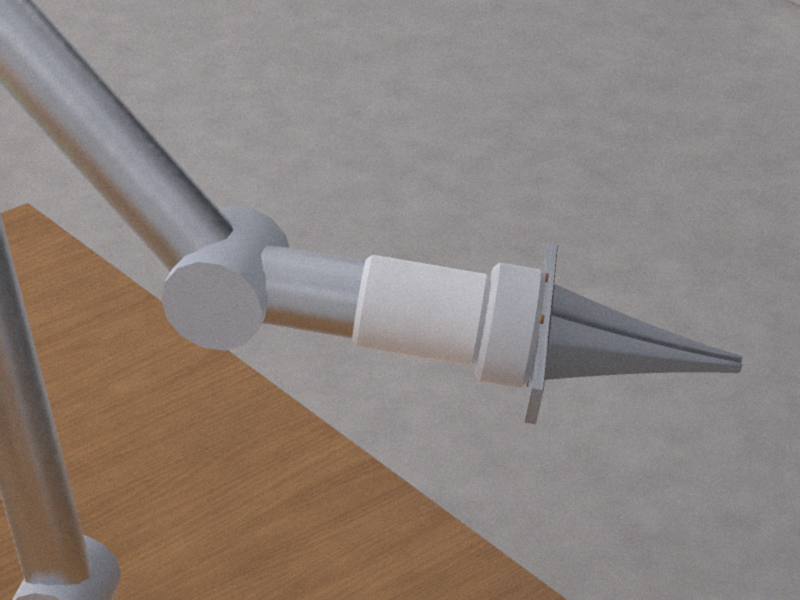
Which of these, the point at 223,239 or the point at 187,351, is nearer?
the point at 223,239

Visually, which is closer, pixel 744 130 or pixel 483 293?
pixel 483 293

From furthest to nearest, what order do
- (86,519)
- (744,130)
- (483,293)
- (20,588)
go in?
(744,130) > (86,519) > (20,588) > (483,293)

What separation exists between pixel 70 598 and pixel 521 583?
0.349m

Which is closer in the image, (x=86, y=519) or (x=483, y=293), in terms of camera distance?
(x=483, y=293)

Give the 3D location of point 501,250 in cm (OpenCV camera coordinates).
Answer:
(15.0, -7.3, 313.8)

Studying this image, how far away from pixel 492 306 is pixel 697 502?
5.308 ft

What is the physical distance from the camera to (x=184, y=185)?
3.566ft

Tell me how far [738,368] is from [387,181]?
222.4 cm

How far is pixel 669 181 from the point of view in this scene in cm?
331.5

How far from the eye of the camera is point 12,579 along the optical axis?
1471 millimetres

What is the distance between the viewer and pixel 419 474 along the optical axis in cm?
268.4

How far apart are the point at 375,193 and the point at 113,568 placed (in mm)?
1995

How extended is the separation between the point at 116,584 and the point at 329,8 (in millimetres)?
2608

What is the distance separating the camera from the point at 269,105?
3.513 meters

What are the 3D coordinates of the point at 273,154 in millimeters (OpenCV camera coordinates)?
(-202, -232, 3374)

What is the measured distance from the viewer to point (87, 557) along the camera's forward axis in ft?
4.222

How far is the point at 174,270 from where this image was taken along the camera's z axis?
3.546 feet

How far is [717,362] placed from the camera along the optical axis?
109.9 centimetres

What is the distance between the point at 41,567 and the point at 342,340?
167.8cm

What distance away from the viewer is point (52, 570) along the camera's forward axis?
126.7 centimetres

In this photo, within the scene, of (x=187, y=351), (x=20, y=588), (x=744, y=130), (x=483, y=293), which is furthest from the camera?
(x=744, y=130)

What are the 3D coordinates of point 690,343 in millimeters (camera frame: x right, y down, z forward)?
(152, 23, 1106)
